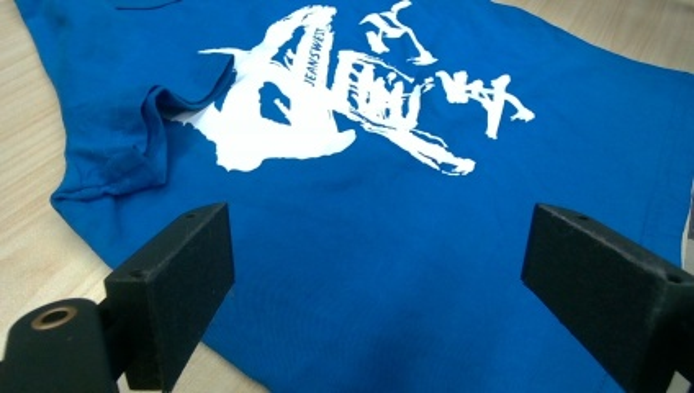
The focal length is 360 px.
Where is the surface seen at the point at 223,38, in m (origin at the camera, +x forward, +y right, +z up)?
(0.236, -0.082, 0.106)

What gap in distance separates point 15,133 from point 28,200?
46mm

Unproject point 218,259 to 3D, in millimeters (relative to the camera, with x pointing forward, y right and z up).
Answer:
(88, -32, -16)

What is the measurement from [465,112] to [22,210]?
0.772 feet

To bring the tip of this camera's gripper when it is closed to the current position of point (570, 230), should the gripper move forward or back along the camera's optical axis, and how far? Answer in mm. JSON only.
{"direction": "back", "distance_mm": 31}

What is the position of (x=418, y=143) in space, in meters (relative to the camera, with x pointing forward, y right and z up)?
(0.200, 0.040, 0.030)

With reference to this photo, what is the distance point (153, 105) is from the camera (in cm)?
16.6

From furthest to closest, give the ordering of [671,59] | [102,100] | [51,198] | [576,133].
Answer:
[671,59] > [576,133] > [102,100] > [51,198]

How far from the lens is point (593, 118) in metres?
0.226

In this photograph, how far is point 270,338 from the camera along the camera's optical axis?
0.463 ft

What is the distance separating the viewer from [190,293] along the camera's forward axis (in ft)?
0.241

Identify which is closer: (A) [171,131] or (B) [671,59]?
(A) [171,131]

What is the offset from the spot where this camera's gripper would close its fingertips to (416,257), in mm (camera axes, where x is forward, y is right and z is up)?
(52, 23, -21)

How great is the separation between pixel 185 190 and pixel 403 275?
0.111 m

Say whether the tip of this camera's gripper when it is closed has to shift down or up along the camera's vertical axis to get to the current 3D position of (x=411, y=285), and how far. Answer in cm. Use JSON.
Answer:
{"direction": "down", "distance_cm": 3.2}

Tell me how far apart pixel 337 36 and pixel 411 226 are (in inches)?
5.92

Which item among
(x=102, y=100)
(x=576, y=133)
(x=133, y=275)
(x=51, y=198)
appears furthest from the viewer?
(x=576, y=133)

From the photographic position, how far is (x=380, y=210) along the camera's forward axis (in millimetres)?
176

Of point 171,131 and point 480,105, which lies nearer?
point 171,131

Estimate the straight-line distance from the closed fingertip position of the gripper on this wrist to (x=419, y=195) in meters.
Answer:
0.075

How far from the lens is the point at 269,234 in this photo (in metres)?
0.164

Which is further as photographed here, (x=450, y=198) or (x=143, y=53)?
(x=143, y=53)

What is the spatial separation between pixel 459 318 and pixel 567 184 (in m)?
0.105

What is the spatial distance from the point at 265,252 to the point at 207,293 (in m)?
0.078

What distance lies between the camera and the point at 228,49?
0.230 metres

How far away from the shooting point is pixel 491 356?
145 mm

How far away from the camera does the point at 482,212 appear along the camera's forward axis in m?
0.181
